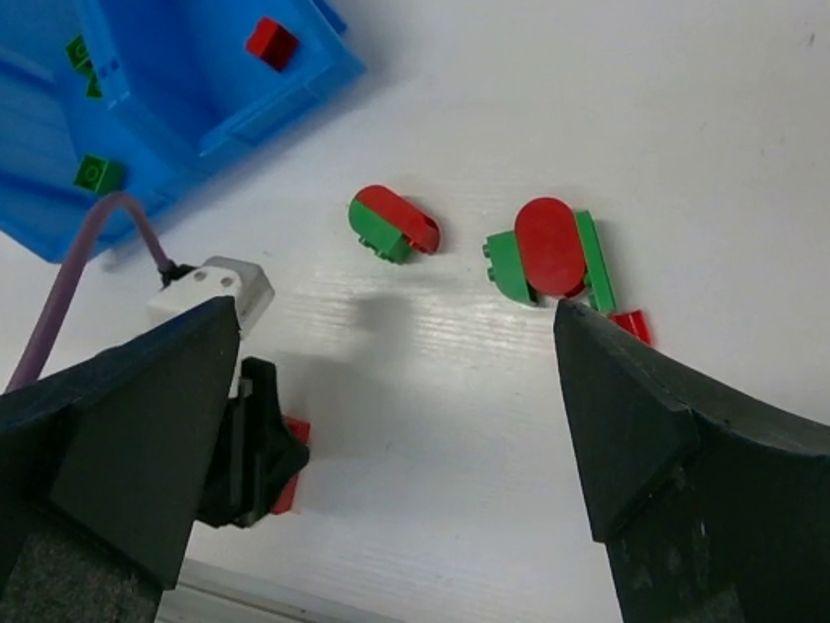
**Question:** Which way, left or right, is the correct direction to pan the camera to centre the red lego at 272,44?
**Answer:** left

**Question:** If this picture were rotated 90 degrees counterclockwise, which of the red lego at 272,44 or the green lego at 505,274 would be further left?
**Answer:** the red lego

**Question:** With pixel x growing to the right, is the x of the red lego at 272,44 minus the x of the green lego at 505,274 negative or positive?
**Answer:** negative

